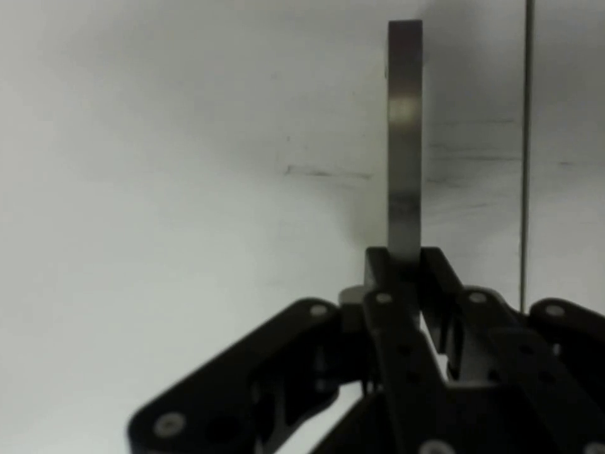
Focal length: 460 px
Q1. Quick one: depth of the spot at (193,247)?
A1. 9 inches

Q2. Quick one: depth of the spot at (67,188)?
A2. 9 inches

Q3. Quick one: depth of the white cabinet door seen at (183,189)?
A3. 8 inches

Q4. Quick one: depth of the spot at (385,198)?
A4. 8 inches

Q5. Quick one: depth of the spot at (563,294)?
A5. 8 inches

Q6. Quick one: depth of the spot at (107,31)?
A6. 8 inches

